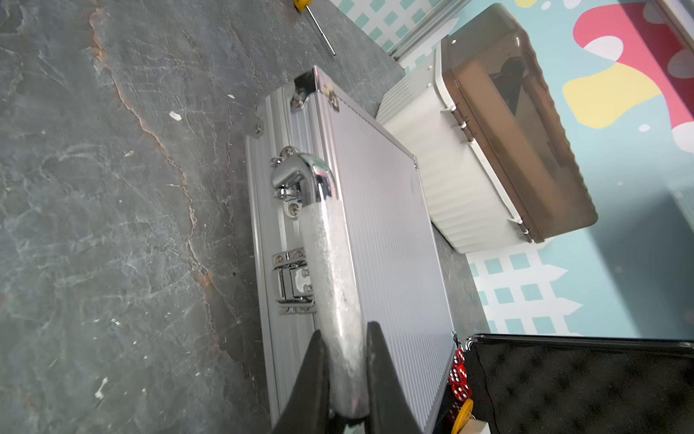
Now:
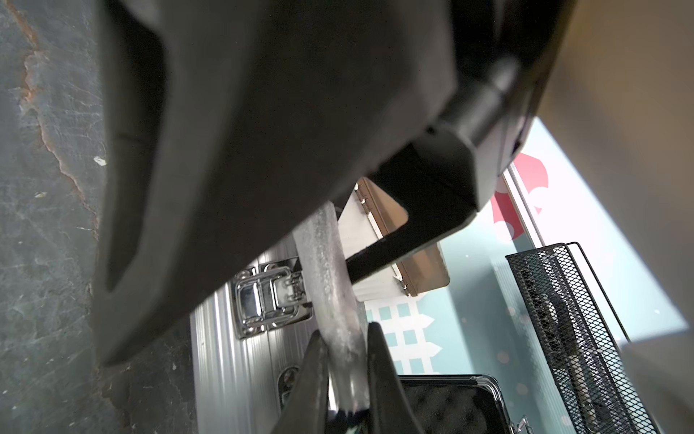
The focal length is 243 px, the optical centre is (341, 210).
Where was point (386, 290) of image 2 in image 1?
[495, 238]
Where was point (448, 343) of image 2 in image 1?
[592, 299]
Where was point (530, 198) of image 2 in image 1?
out of view
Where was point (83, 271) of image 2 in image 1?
[180, 227]
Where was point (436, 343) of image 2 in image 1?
[572, 299]
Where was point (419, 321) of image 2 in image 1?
[545, 273]
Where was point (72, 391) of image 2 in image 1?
[192, 343]
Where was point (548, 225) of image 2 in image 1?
out of view
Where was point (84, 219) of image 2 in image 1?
[171, 175]
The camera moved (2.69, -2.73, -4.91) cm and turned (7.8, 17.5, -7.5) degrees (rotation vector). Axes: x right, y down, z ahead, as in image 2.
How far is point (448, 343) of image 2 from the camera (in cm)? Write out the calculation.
Match in image 1: (592, 299)
Lens distortion: small, but non-square pixels can throw off triangulation
Depth by eye: about 58.0 cm
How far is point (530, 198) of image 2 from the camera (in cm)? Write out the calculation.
Match in image 1: out of view, so can't triangulate
Depth by eye: about 57.5 cm
